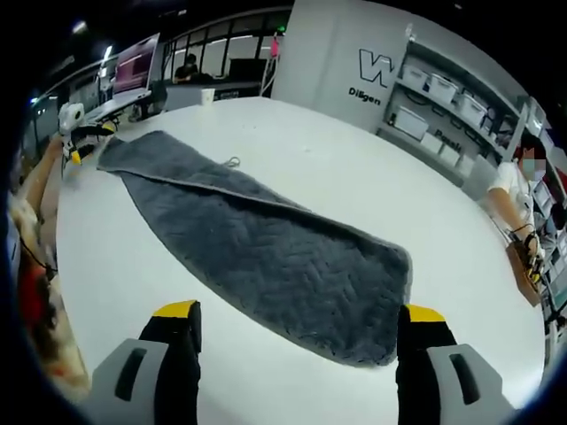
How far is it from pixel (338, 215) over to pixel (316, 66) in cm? 268.3 centimeters or so.
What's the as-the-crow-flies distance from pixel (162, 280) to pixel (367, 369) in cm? roughly 24.2 centimeters
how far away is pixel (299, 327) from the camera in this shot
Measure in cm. 16.1 centimeters from the camera.
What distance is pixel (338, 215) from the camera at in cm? Approximately 30.3 centimeters.
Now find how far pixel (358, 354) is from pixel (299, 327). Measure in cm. My estimate is 7.0 centimeters.
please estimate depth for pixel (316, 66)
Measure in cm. Depth: 193.2 centimeters.
